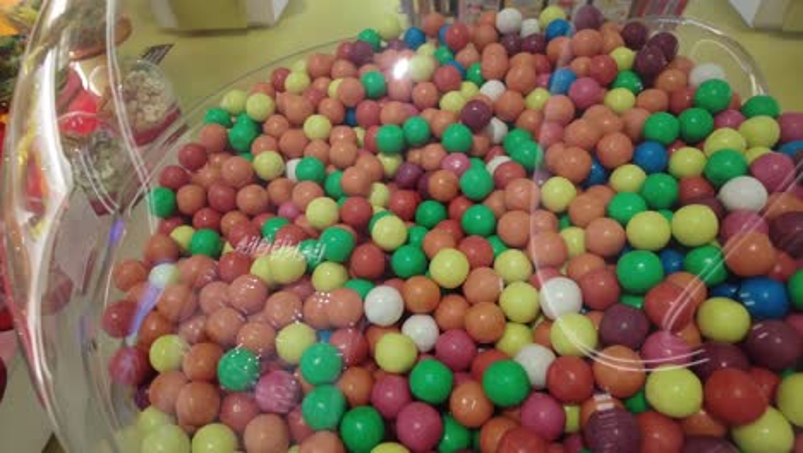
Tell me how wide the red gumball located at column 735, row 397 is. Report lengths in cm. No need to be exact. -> 2 centimeters
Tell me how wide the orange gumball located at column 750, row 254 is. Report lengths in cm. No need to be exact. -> 2 centimeters
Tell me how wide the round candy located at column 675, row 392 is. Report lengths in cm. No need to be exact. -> 2 centimeters
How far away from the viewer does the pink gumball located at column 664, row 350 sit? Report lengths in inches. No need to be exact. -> 12 inches
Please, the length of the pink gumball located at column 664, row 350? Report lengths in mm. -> 19 millimeters
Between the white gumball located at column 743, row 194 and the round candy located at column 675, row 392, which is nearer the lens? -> the round candy
